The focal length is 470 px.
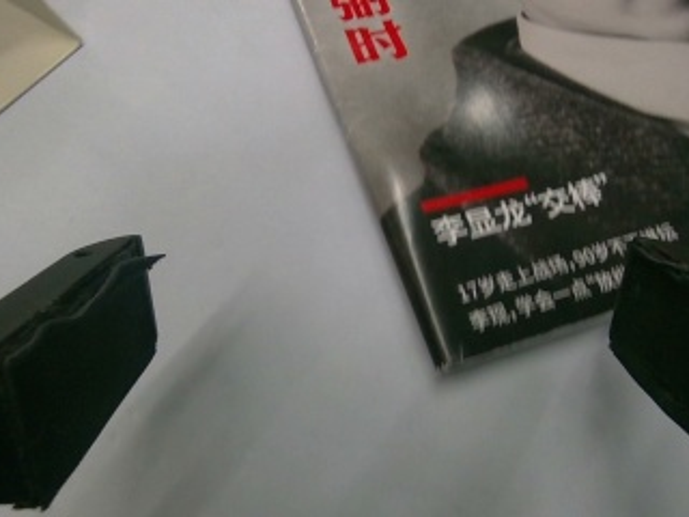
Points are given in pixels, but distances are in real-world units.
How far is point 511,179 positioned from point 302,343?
7.1 cm

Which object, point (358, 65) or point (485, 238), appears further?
point (358, 65)

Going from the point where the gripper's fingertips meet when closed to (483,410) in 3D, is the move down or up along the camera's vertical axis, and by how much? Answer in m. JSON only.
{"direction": "down", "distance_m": 0.040}

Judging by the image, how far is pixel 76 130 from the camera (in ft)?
0.465

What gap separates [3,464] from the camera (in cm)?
5.7

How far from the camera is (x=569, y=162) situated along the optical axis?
0.129 meters

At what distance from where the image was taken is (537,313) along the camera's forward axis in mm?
111

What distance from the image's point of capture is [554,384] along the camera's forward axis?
0.110 m

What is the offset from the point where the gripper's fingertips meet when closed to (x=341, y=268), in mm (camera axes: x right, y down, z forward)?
(-8, 7, 14)

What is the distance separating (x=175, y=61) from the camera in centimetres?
15.2

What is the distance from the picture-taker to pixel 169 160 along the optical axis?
13.6 cm

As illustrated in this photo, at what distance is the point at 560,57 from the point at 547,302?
3.30 inches

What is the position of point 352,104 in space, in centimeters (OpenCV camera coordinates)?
(0.2, -4.6, 14.0)

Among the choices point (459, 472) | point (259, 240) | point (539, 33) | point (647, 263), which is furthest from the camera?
point (539, 33)

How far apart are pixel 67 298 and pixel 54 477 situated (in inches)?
0.94

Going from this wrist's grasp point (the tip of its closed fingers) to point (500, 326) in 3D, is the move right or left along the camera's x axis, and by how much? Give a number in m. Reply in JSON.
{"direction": "right", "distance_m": 0.030}

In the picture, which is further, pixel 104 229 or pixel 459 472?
pixel 104 229

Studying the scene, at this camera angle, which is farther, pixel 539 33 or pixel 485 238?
pixel 539 33

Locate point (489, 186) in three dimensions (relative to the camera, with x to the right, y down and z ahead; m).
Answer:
(0.040, -0.020, 0.126)

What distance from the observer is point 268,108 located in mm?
143

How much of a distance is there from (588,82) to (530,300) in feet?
0.251

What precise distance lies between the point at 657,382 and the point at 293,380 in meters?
0.073

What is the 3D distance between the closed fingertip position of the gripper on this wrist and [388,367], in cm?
3.1

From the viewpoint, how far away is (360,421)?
0.350 ft

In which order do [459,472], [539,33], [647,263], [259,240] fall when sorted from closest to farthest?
[647,263], [459,472], [259,240], [539,33]

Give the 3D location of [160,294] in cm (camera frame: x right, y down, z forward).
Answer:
(-4.7, 0.9, 11.9)

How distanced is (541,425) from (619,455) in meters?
0.018
